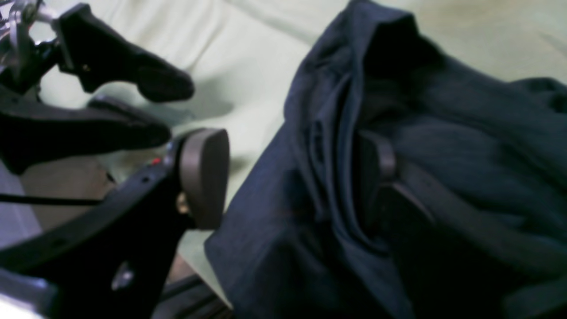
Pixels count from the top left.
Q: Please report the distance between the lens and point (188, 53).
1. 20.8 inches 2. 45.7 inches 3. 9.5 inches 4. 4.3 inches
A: 3. 9.5 inches
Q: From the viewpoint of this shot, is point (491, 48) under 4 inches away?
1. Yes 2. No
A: 2. No
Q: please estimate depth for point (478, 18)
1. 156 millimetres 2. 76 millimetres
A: 1. 156 millimetres
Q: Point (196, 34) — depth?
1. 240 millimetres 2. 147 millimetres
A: 1. 240 millimetres
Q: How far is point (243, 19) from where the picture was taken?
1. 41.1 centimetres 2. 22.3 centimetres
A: 2. 22.3 centimetres
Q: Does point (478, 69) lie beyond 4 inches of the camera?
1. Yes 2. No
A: 1. Yes
